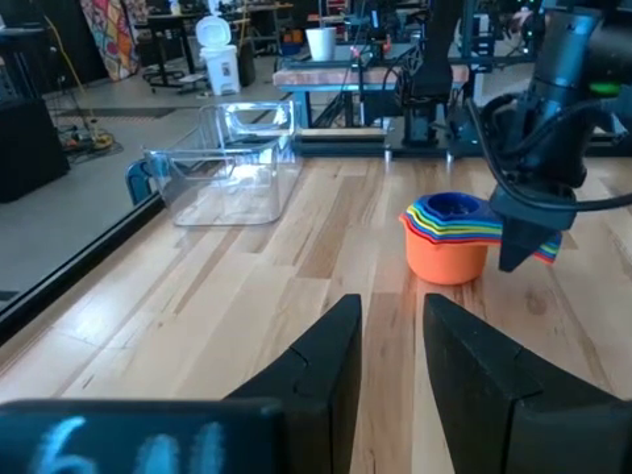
1. What's the camera's distance to the basket at pixel (231, 166)?
53.6 cm, roughly.
2. How far does the point at (518, 170) lie from the point of view of this shot?
It's 31.2 cm away.
3. The point at (9, 235): more than 100 cm from the lens or not? True or false?
true
4. From this vantage point, how far off is the point at (294, 203)?
61.7 cm from the camera.
5. The point at (315, 96) and the point at (169, 69): which one is nearer to the camera?
The nearer one is the point at (315, 96).
